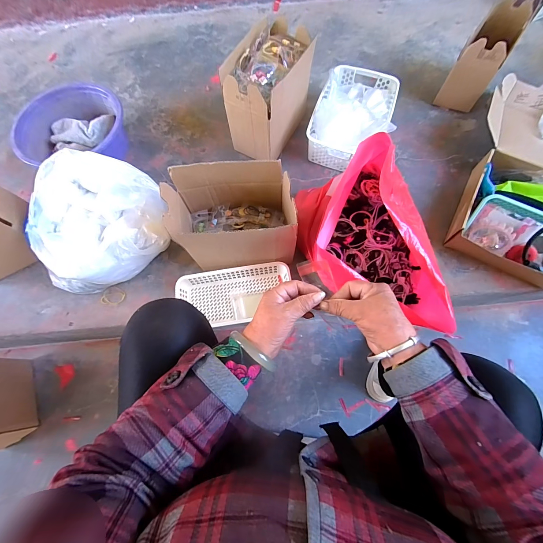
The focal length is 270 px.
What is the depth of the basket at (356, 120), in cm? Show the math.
Edges: (341, 65), (341, 172)
Actual size: about 29.6 cm
Apparent size = 172 - 65 = 107 px
Distance from the camera = focal length * actual size / apparent size = 270 * 29.6 / 107 = 74.7 cm
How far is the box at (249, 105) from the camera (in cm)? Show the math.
Edges: (277, 18), (254, 159)
Actual size: about 38.2 cm
Apparent size = sqrt((277 - 254)^2 + (159 - 18)^2) = 143 px
Distance from the camera = focal length * actual size / apparent size = 270 * 38.2 / 143 = 72.1 cm
